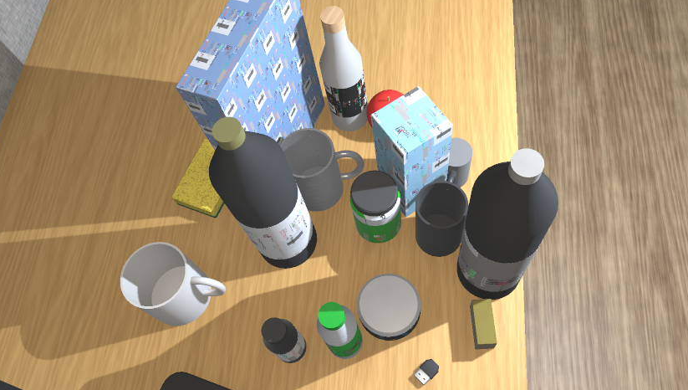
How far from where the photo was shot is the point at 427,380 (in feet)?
2.454

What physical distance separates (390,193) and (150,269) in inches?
14.10

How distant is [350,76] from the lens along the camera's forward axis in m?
0.808

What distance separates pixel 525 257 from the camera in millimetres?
645

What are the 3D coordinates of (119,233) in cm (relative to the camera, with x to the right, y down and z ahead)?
(-34.7, 5.9, 89.8)

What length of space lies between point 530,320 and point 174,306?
3.189ft

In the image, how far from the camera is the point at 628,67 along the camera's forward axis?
170.9cm

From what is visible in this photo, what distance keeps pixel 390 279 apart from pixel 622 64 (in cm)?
130.4

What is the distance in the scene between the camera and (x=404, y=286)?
77.7 cm

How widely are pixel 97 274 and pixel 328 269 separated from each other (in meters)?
0.349

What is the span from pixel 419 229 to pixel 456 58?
1.132ft

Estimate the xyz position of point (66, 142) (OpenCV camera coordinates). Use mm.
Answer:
(-468, -88, 983)

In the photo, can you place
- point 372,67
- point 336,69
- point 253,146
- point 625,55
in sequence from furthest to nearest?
point 625,55 → point 372,67 → point 336,69 → point 253,146

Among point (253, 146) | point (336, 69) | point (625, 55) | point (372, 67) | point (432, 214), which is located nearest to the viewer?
point (253, 146)

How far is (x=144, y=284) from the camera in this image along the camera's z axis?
2.690ft

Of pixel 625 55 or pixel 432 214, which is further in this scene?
pixel 625 55

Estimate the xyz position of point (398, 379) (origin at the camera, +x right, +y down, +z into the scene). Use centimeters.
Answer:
(7.1, 24.1, 76.0)

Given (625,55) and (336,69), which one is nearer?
(336,69)

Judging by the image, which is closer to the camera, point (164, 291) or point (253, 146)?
point (253, 146)

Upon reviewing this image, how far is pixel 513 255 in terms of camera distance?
0.629 meters

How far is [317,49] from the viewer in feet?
3.308

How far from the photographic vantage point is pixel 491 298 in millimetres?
785

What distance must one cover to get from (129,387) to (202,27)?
0.628 meters
